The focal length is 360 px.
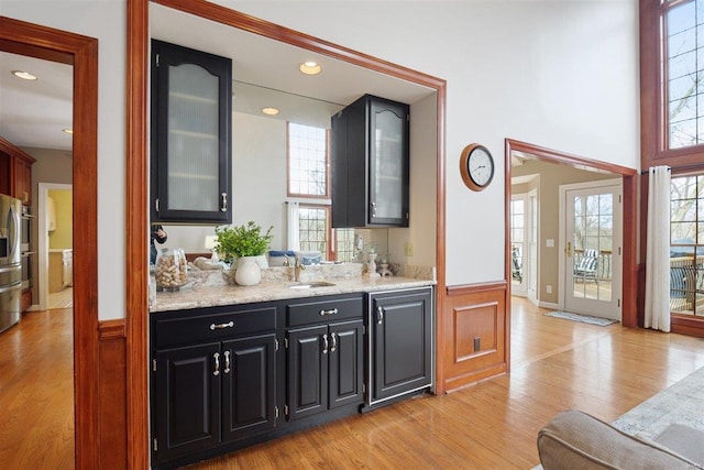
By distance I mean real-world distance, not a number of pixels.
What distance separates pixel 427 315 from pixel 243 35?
230 centimetres

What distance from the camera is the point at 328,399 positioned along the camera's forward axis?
238 centimetres

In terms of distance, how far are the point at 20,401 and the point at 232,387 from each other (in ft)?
6.57

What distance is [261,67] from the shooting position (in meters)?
2.50

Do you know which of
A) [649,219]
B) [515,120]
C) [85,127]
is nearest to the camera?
[85,127]

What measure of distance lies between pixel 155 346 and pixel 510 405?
249cm

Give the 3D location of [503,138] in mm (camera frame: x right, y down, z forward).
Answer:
(1405, -899, 3350)

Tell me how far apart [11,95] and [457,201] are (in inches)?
180

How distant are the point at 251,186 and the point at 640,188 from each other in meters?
5.32

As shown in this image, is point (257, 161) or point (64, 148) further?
point (64, 148)

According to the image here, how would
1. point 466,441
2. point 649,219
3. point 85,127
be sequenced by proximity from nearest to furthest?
point 85,127 < point 466,441 < point 649,219

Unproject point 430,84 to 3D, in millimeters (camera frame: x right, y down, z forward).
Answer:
(618, -1183, 2832)

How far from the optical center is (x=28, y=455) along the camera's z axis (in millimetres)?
2086

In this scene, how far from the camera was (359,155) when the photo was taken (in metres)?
2.97

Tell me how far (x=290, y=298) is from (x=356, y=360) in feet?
2.22

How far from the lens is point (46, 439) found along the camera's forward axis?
225cm

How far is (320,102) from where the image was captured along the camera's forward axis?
3.11 meters

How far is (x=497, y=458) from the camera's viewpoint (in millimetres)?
2086

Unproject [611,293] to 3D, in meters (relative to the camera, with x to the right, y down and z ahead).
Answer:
(3.95, 0.89, 5.50)

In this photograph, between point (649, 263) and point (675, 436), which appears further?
point (649, 263)

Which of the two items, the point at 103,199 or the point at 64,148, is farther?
the point at 64,148

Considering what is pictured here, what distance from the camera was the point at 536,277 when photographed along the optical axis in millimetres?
6590

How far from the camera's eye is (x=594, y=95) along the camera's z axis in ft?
14.5
